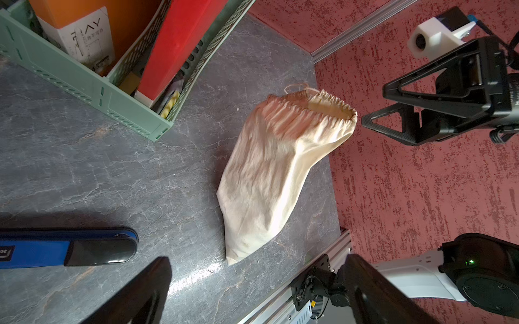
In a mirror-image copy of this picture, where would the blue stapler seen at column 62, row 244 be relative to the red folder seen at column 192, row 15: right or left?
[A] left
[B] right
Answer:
B
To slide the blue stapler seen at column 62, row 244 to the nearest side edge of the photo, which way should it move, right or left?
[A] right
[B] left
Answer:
B
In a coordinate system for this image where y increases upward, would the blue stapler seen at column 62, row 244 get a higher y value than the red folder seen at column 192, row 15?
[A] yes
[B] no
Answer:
B
